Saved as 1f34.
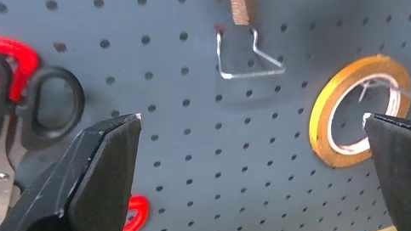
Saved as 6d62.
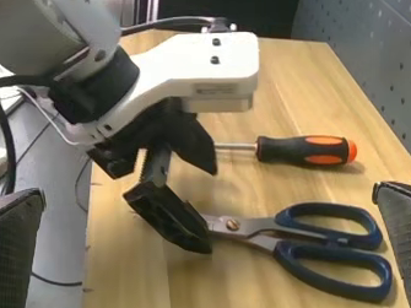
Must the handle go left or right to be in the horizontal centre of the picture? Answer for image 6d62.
left
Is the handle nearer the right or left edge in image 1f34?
left
